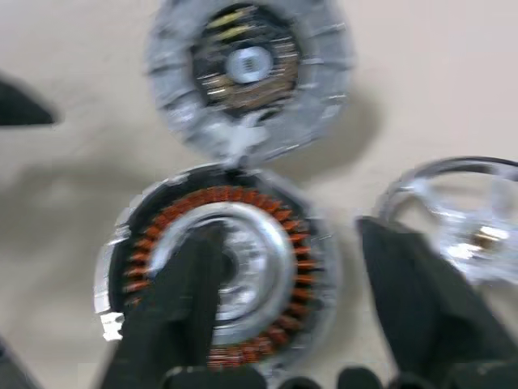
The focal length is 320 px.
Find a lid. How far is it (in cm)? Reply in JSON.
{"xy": [248, 77], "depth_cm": 15.0}
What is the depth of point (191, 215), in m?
0.14
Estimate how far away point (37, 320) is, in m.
0.15
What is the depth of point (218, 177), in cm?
14.6
